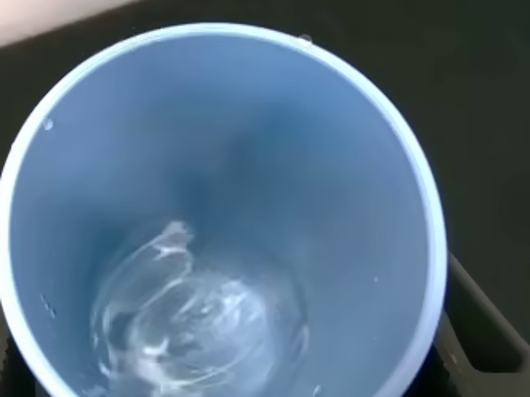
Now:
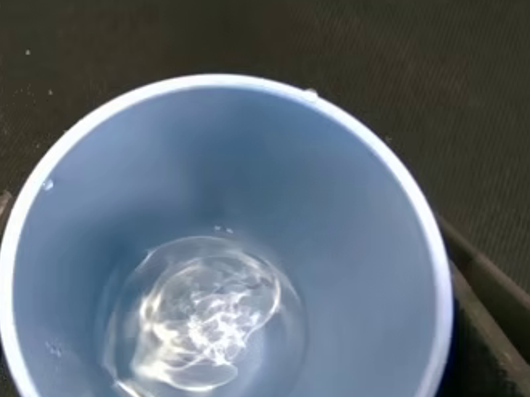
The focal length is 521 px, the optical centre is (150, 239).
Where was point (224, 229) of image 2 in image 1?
[214, 275]
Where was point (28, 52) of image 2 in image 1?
hidden
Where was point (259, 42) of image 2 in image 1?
hidden
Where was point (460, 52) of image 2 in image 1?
hidden
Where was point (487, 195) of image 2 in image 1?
hidden
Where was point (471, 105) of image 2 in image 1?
hidden
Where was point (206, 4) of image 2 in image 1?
hidden
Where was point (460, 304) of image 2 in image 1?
on the gripper
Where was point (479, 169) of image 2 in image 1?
hidden
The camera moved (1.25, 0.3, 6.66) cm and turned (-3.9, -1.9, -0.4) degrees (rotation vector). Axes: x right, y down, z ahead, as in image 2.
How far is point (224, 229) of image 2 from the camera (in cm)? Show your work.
Match in image 1: (214, 275)
Lens distortion: small
Corrected for the turn = (214, 275) rotated by (3.9, 1.9, 0.4) degrees = (231, 240)
Parallax in y = 240 - 229 = 11 px
Pixels from centre = 240 - 239 = 1 px
Depth = (focal length * move down - pixels from centre * move ahead) / parallax = (521 * 0.3 - 1 * 6.66) / 11 = (156.3 - 6.66) / 11 = 149.64 / 11 = 13.6 cm
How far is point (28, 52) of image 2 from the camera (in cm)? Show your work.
Match in image 1: hidden, so can't triangulate
Depth by eye ~ 21.8 cm
